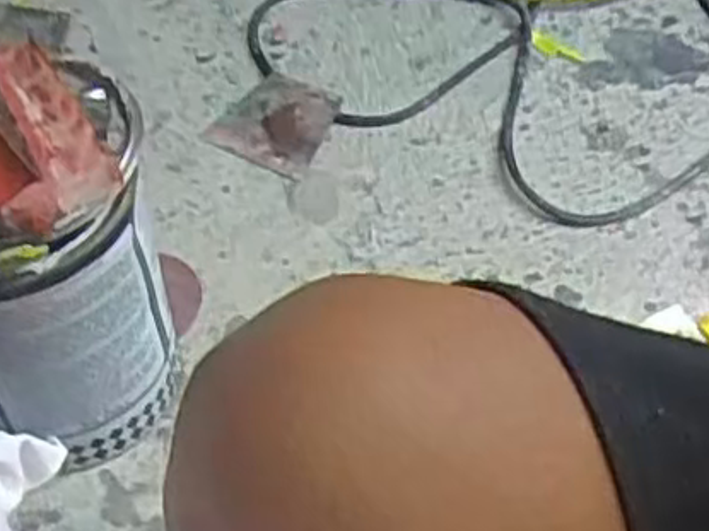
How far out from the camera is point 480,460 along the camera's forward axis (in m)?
0.262

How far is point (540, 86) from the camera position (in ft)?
3.158

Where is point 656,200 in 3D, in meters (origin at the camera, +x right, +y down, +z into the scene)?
(0.241, -0.052, 0.873)

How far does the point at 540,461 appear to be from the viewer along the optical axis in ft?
0.867

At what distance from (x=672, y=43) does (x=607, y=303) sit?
1.015 feet

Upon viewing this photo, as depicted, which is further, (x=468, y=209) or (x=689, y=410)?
(x=468, y=209)

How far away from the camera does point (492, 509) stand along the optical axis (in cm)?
26.0

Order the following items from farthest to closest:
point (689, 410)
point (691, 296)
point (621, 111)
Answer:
point (621, 111) > point (691, 296) > point (689, 410)

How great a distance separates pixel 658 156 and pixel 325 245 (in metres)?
0.287

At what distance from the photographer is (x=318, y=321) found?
0.281 meters

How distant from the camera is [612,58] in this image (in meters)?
0.974

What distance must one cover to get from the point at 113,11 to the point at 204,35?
0.088 metres

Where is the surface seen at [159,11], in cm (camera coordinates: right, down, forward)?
(-18.1, -23.7, 101.0)

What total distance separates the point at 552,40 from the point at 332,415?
31.27 inches

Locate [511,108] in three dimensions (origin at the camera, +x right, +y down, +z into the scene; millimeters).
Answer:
(136, -136, 950)

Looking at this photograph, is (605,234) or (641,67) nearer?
(605,234)

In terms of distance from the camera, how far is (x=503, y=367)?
0.896 feet

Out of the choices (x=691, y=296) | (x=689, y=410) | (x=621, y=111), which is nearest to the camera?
(x=689, y=410)

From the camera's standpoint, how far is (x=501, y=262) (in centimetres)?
84.2

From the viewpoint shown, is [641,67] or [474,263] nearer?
[474,263]

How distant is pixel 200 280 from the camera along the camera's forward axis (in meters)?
0.827

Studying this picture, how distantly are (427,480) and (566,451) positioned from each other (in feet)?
0.116

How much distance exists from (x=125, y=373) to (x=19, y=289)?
0.123 meters
